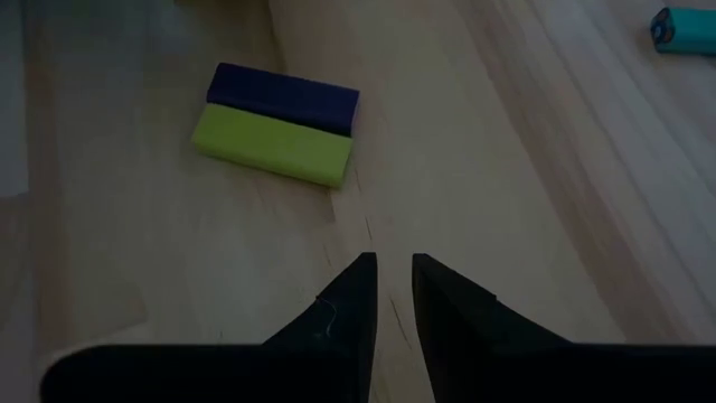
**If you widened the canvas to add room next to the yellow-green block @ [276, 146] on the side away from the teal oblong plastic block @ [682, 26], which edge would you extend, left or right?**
Left.

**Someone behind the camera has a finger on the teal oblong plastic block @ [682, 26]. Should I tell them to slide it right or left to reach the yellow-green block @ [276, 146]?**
Left.

